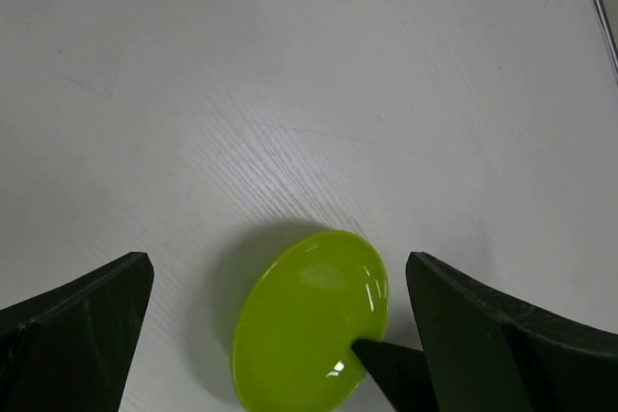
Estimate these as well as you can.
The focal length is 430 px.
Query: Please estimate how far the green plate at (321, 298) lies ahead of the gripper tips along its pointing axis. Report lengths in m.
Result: 0.079 meters.
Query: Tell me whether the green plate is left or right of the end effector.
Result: Right.
